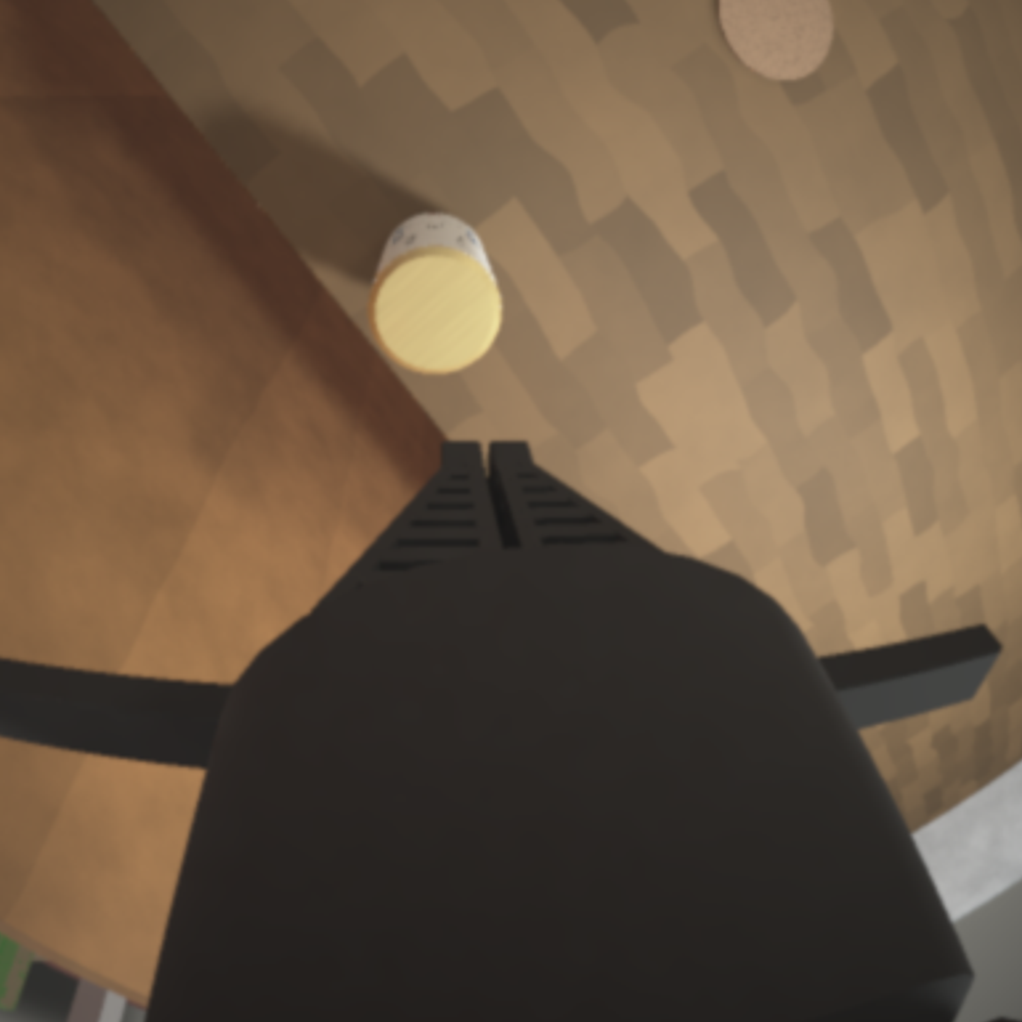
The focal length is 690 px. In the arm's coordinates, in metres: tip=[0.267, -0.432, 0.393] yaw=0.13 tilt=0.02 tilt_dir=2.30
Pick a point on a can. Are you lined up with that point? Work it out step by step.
Can: at (434, 295)
Going straight down, the gripper lands at: (446, 210)
Offset right in the picture ≈ -0.008 m
Offset up in the picture ≈ -0.026 m
Picture right, in the arm's axes = (cos(yaw), sin(yaw)) = (cos(0.13), sin(0.13)) = (0.992, 0.130)
Picture up, in the arm's axes = (-sin(yaw), cos(yaw)) = (-0.130, 0.992)
Move = offset right × picture right + offset up × picture up = -0.008 × (0.992, 0.130) + (-0.026) × (-0.130, 0.992) = (-0.005, -0.027) m
Goal = tip + move = (0.267, -0.432) + (-0.005, -0.027) = (0.262, -0.459) m
Length of the move = √((-0.005)² + (-0.027)²) = 0.027 m
Lined up (within 0.02 m)? 0.027 ≥ 0.02, so no
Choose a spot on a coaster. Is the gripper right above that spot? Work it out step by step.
Coaster: at (773, 17)
Going straight down, the gripper lands at: (446, 210)
Offset right in the picture ≈ 0.219 m
Offset up in the picture ≈ 0.145 m
Picture right, in the arm's axes = (cos(yaw), sin(yaw)) = (cos(0.13), sin(0.13)) = (0.992, 0.130)
Picture up, in the arm's axes = (-sin(yaw), cos(yaw)) = (-0.130, 0.992)
Move = offset right × picture right + offset up × picture up = 0.219 × (0.992, 0.130) + 0.145 × (-0.130, 0.992) = (0.198, 0.172) m
Goal = tip + move = (0.267, -0.432) + (0.198, 0.172) = (0.465, -0.260) m
Length of the move = √(0.198² + 0.172²) = 0.262 m
Lined up (within 0.02 m)? 0.262 ≥ 0.02, so no
